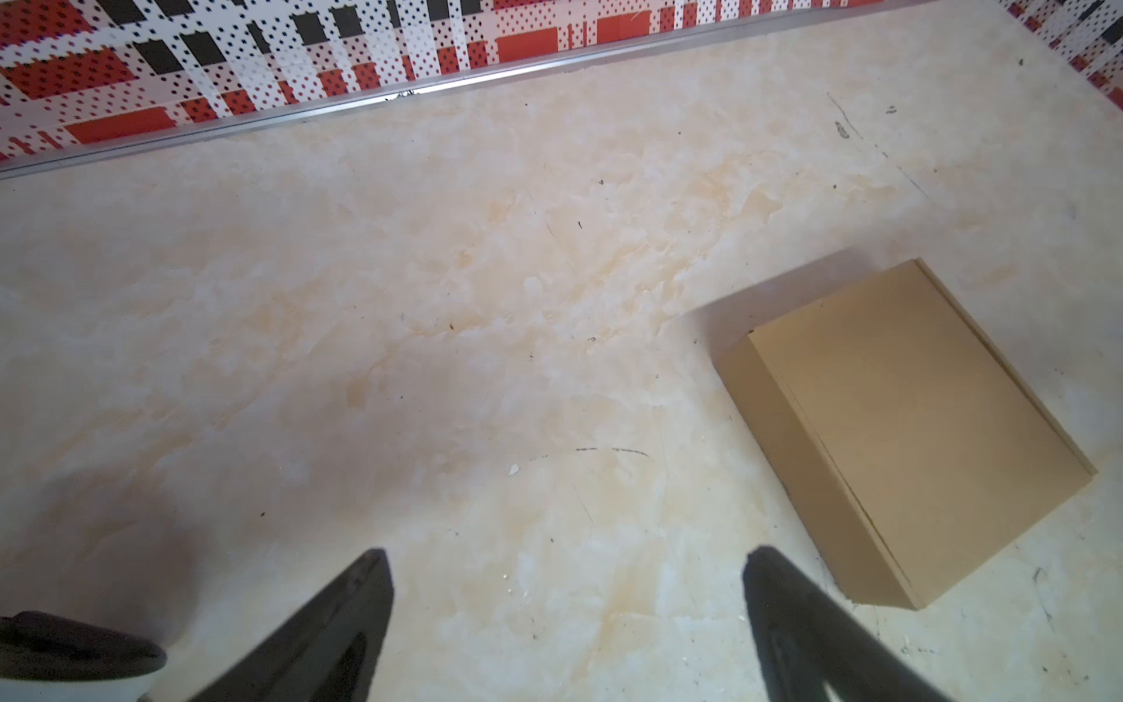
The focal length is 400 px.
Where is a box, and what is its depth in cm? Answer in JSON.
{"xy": [922, 459], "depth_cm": 22.3}
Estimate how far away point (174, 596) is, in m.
0.207
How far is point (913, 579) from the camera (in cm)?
19.9
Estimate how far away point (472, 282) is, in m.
0.294
